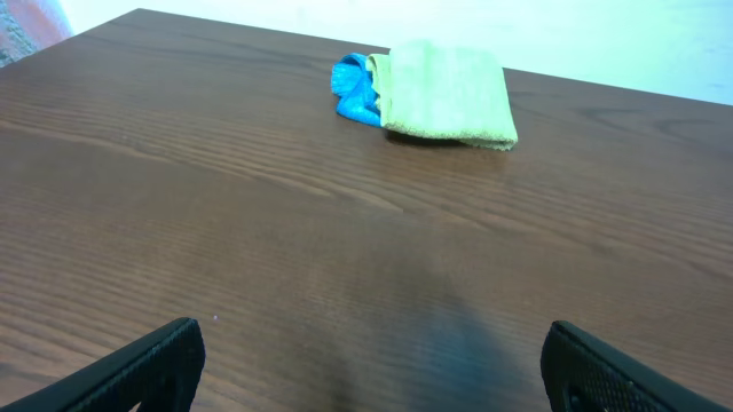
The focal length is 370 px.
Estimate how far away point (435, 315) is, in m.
0.256
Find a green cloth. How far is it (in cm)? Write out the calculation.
Position in the image: (439, 85)
Edges: (373, 80), (508, 102)
Apparent span = sqrt((508 - 373)^2 + (102 - 80)^2) = 137 px
True span ≈ 14.3 cm
Distance from the camera = focal length * true span / apparent span = 370 * 14.3 / 137 = 38.6 cm
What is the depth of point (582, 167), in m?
0.391
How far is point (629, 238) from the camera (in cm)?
32.1
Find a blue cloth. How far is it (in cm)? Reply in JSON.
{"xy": [352, 89], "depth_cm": 42.4}
